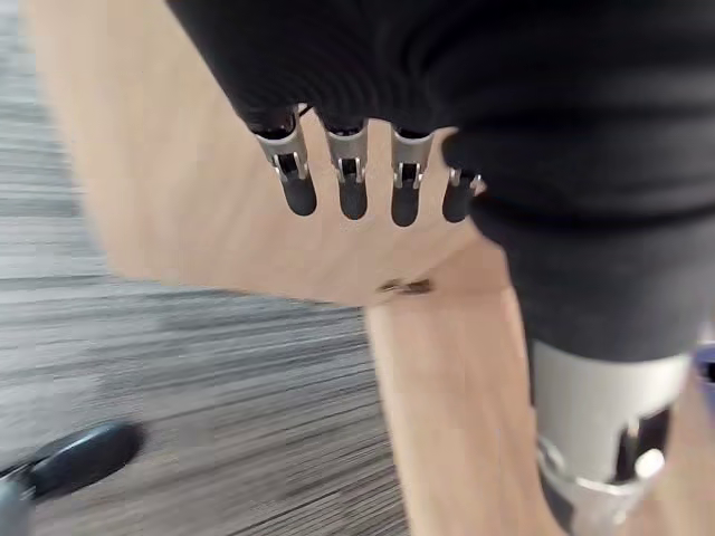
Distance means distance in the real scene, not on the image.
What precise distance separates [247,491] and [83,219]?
485 mm

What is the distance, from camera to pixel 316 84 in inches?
2.83

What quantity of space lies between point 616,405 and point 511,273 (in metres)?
0.032

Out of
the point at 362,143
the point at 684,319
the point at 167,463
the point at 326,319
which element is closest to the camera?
the point at 684,319

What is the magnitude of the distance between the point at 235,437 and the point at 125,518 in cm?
15.6

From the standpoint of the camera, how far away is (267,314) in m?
0.593

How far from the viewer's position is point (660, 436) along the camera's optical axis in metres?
0.075

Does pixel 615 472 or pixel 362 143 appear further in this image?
pixel 362 143

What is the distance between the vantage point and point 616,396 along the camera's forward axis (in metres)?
0.067

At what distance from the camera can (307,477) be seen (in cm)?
53.6

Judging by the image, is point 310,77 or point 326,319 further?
point 326,319

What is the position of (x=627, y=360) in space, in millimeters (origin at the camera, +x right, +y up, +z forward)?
(47, -13, 63)

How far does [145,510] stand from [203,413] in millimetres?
133

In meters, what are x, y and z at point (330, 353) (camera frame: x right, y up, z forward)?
(-0.061, -0.114, 0.610)

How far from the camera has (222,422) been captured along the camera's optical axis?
1.697ft

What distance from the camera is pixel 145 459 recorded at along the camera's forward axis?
47.4cm

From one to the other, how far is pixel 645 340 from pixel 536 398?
28 millimetres

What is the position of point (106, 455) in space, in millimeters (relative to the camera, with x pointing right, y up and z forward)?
(-333, -215, 452)

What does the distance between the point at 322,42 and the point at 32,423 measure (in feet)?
2.000

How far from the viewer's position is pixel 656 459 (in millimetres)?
77

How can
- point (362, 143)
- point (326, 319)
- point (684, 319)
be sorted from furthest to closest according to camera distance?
1. point (326, 319)
2. point (362, 143)
3. point (684, 319)

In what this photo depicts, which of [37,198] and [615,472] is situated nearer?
[615,472]

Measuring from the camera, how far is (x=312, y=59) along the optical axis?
66 millimetres
